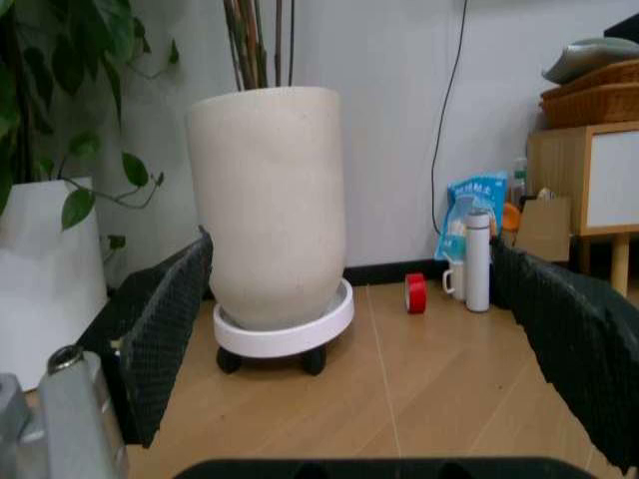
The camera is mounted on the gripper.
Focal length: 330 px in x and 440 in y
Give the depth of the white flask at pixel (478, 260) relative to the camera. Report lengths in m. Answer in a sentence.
In camera coordinates, the white flask at pixel (478, 260) has a depth of 0.942m.

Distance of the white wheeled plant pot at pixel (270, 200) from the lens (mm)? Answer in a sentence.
From where the picture was taken, the white wheeled plant pot at pixel (270, 200) is about 696mm away.

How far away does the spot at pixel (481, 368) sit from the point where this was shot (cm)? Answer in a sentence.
From where the picture was taken, the spot at pixel (481, 368) is about 74.2cm away.

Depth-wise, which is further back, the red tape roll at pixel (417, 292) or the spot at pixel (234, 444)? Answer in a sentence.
Given the red tape roll at pixel (417, 292) and the spot at pixel (234, 444), the farther one from the lens is the red tape roll at pixel (417, 292).

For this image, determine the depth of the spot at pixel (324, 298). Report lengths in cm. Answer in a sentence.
The spot at pixel (324, 298) appears at a camera distance of 79.8cm.

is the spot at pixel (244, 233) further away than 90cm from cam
No

